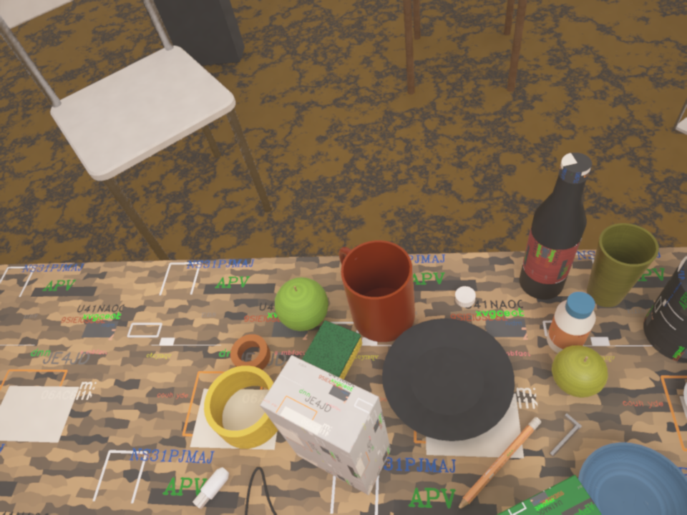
Operator: Camera distance of the plate near 448,379 (centimeters)? Roughly is fine. Say it as you would aloud.
Robot: sixty-seven centimetres
Operator: between the cap and the bottle near 572,322 which is further from camera
Robot: the cap
Operator: Give me the width of the plate near 448,379, please. Answer in centimeters. Roughly is fine. Say it as you would aloud.
Robot: sixteen centimetres
Operator: What distance is the roll of tape near 222,395 from the camera at (centimeters)? Roughly is fine. Say it as you would aloud.
Robot: sixty-eight centimetres
Operator: I want to know how far the plate near 448,379 is from the roll of tape near 222,395. Answer in centimeters. Roughly is fine. Say it as you would aloud.
Robot: twenty-nine centimetres
